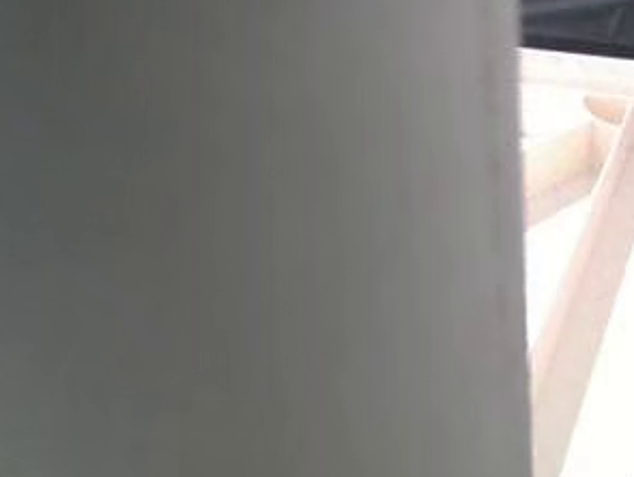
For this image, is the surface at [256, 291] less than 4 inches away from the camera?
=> yes
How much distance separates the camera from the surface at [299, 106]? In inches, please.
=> About 2.3 inches from the camera.
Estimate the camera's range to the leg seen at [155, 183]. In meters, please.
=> Roughly 0.057 meters.
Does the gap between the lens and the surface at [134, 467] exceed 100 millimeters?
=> no
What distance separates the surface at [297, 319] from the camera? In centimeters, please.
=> That's 6.4 centimeters.
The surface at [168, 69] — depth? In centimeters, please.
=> Close to 5.3 centimeters.
